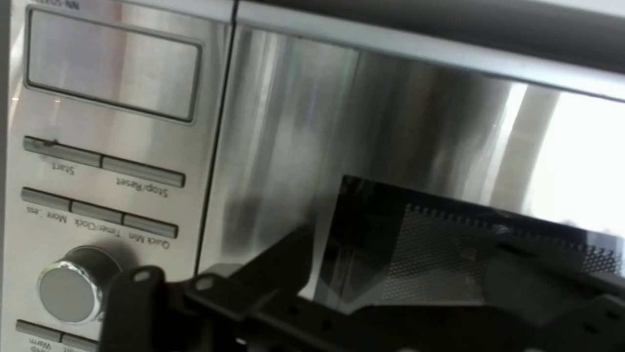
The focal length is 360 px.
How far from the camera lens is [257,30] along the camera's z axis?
0.410ft

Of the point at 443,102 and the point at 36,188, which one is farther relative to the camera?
the point at 36,188

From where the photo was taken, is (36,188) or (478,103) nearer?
(478,103)

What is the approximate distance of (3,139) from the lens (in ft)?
0.475

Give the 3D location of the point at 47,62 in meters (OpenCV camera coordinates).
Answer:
(-0.101, -0.044, 0.136)

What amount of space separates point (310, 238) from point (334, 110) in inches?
1.93

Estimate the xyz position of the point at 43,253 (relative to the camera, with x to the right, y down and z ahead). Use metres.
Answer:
(-0.116, 0.032, 0.153)

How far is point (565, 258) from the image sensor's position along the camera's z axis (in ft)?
0.371

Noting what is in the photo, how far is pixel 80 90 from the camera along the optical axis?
137 mm

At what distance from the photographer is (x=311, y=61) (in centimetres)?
12.5

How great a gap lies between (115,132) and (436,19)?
0.125 m

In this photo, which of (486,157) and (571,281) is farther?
(486,157)

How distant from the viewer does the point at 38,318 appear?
0.160m

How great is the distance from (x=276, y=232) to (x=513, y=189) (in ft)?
0.288

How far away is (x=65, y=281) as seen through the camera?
0.139 m

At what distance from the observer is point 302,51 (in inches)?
4.92

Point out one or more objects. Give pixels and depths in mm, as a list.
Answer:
- door (415, 126): 128 mm
- control strip (114, 146): 140 mm

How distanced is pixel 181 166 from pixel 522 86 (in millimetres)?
126
